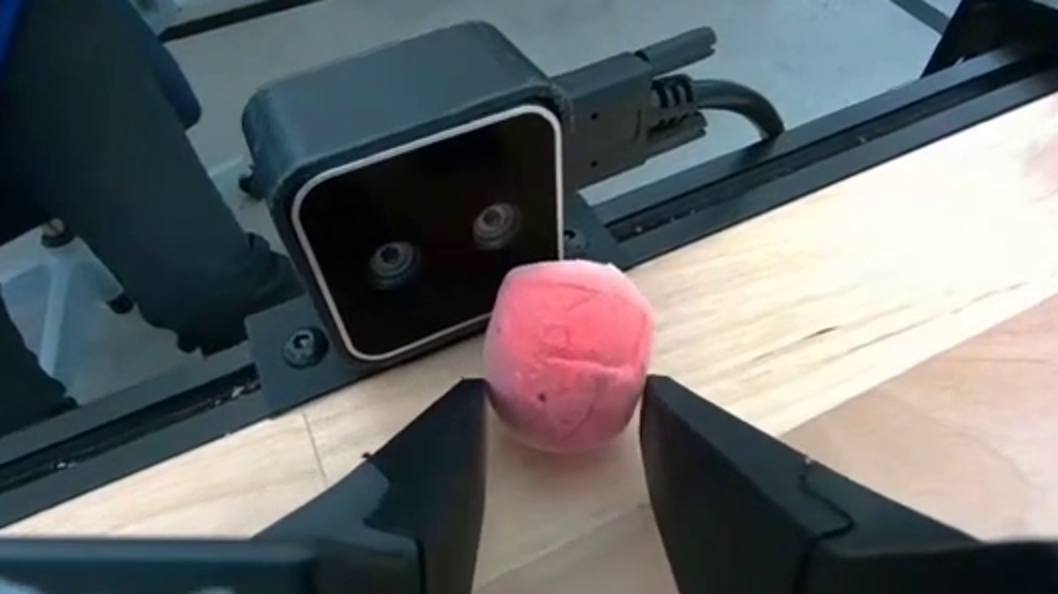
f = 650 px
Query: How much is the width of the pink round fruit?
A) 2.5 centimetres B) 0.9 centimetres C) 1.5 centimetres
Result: A
